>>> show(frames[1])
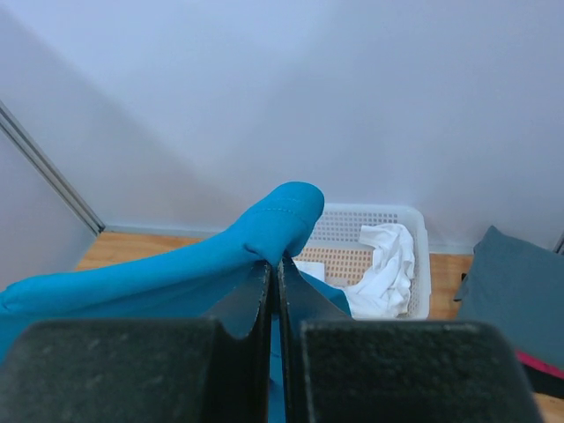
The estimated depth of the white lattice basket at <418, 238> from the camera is 65.0 centimeters.
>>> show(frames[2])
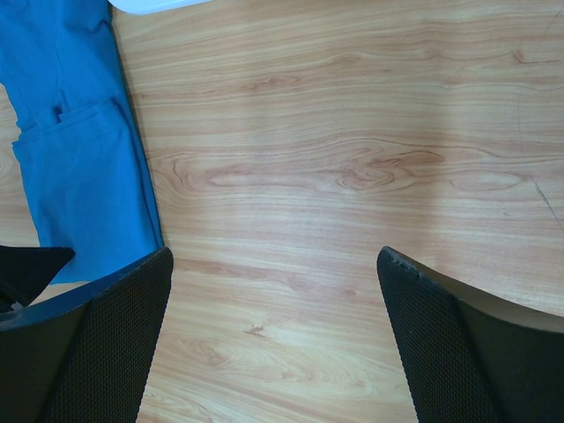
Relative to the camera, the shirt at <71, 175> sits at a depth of 38.1 centimeters.
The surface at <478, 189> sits 24.4 centimeters from the camera.
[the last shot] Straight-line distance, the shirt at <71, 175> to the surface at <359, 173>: 31.6 centimeters.
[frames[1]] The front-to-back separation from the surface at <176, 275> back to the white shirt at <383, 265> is 53.4 centimeters.
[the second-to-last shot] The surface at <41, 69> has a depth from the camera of 66.5 centimeters.
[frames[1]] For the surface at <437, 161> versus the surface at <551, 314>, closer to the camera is the surface at <551, 314>.
